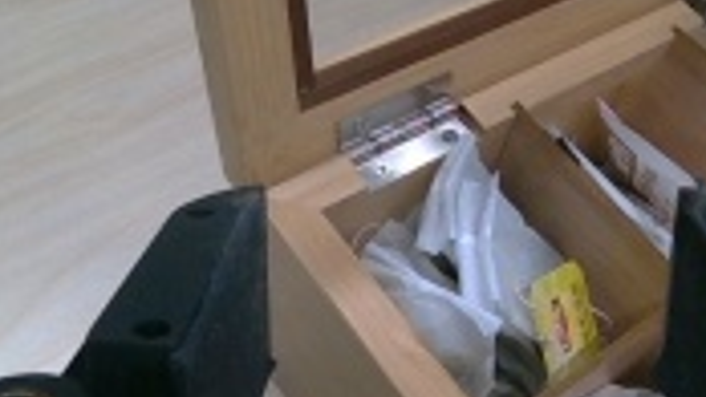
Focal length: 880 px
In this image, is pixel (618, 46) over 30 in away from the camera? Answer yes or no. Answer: No.
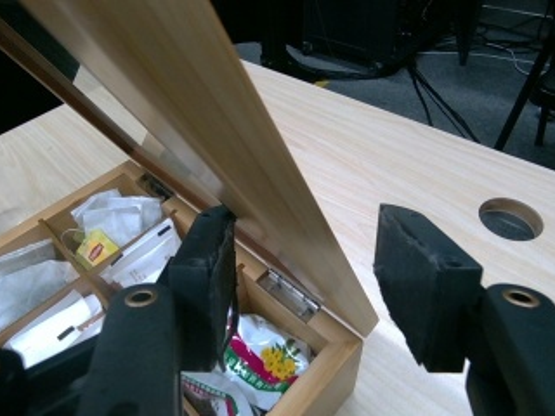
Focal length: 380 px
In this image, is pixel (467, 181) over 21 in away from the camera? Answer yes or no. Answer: No.
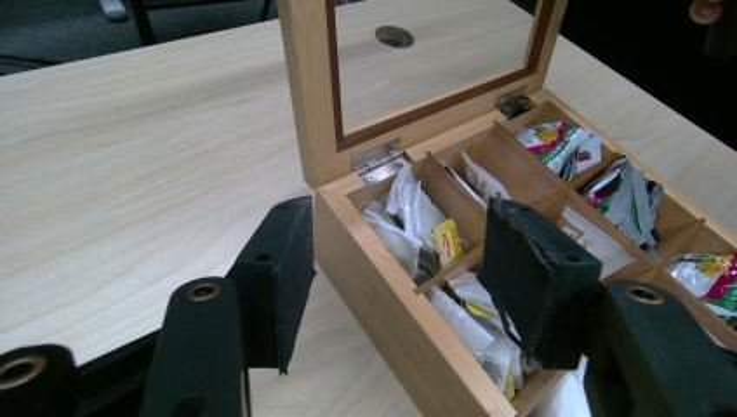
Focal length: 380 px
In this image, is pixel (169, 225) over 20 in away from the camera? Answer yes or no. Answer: No.
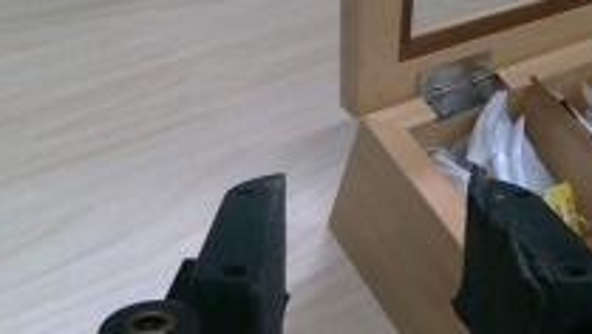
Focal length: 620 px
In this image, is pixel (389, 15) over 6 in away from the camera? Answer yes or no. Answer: Yes.
